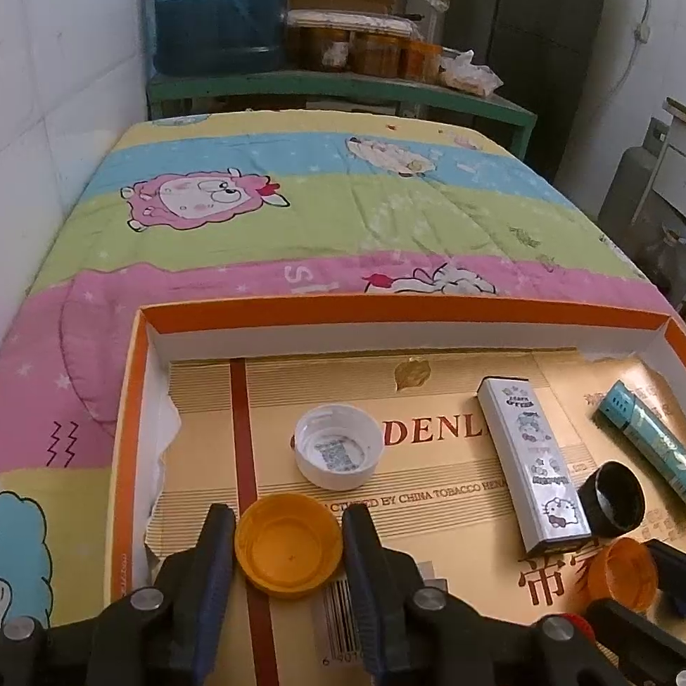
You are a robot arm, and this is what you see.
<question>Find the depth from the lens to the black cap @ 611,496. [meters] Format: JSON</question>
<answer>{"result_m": 0.135}</answer>
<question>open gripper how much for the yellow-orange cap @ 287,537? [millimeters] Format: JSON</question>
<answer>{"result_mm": 31}</answer>
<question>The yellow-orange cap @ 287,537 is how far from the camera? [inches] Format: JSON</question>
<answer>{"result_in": 4.9}</answer>
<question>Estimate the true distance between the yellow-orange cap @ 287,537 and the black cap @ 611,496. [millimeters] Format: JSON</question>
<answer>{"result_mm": 129}</answer>
